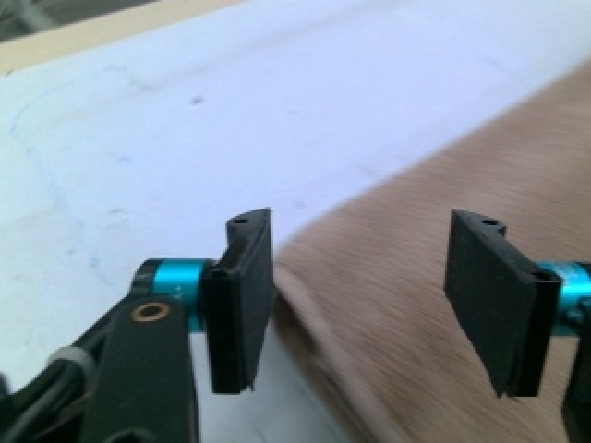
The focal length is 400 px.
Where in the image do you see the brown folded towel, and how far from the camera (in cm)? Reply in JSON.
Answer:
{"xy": [521, 185], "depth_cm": 19.0}

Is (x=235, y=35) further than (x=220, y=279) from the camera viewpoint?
Yes

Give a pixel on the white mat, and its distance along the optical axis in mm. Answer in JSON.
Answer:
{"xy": [159, 119], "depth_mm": 234}

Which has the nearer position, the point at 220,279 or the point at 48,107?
the point at 220,279

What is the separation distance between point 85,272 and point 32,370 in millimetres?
41

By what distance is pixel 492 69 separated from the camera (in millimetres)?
275

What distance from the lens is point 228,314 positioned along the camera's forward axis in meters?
0.075

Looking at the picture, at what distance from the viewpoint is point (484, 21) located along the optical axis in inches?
12.82

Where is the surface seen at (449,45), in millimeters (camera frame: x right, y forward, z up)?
(117, 294, 134)

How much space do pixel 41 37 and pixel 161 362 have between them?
0.328 meters

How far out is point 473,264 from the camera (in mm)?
89

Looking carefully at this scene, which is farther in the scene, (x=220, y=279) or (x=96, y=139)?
(x=96, y=139)

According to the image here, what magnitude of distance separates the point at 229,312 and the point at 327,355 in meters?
0.079

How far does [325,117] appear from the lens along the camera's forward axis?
0.236 metres

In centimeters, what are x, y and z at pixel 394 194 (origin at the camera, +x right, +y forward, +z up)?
(4.7, 18.8, 1.3)

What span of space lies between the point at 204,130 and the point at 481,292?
182 mm

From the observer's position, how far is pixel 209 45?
0.284 meters

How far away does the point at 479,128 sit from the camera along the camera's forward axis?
8.86 inches

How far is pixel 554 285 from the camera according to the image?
2.64 inches
